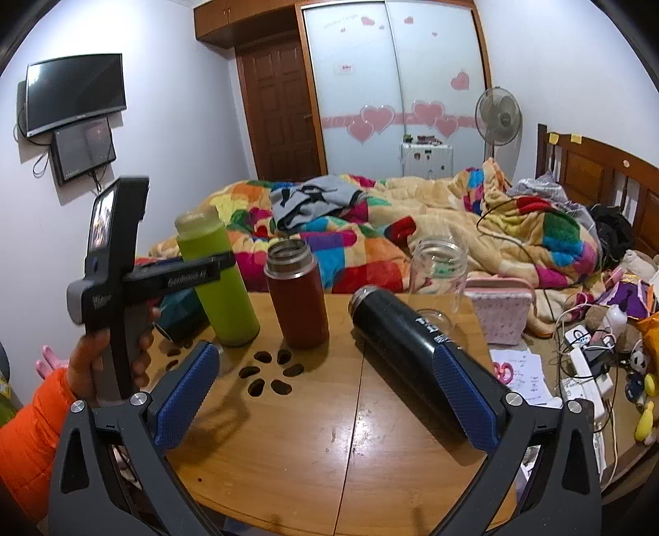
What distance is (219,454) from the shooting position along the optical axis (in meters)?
0.191

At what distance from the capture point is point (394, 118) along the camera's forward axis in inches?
70.50

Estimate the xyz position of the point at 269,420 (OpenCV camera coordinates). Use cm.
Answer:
(-5.5, 15.1, 22.7)

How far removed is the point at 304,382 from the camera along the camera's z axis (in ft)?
0.873

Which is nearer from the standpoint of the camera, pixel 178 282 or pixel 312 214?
pixel 178 282

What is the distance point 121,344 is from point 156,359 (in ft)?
0.642

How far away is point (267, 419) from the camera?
22.7 cm

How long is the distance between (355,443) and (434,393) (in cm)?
8.6

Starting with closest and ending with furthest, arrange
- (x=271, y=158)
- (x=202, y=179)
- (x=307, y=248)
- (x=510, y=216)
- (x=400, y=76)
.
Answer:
(x=307, y=248) < (x=510, y=216) < (x=400, y=76) < (x=202, y=179) < (x=271, y=158)

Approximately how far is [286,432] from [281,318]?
0.131 metres

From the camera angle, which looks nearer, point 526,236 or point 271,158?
point 526,236

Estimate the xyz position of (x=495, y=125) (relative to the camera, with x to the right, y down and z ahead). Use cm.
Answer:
(114.0, -97.8, 118.6)

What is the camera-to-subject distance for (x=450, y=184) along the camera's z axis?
3.016ft

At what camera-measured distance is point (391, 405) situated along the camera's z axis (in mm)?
226

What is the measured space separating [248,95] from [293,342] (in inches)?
119.81

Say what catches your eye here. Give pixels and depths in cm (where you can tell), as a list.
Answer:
- green cup (219, 285)
- round wooden table (288, 445): 20.1 cm
- cluttered bed (412, 222): 63.3 cm
- red-brown flask (298, 301): 27.0 cm
- black flask (412, 354): 22.1 cm
- glass jar (436, 267)

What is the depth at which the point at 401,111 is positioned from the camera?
1741 millimetres

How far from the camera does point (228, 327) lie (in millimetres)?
310
